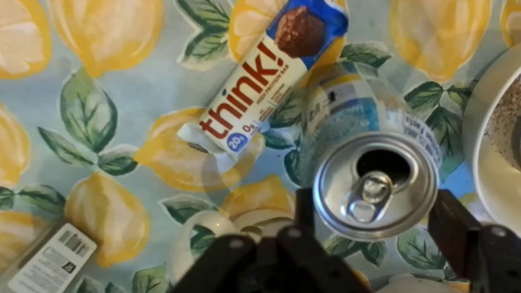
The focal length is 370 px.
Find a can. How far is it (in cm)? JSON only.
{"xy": [369, 148], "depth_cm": 15.2}
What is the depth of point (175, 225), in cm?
30.4
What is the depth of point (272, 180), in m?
0.29
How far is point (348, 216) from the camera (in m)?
0.16
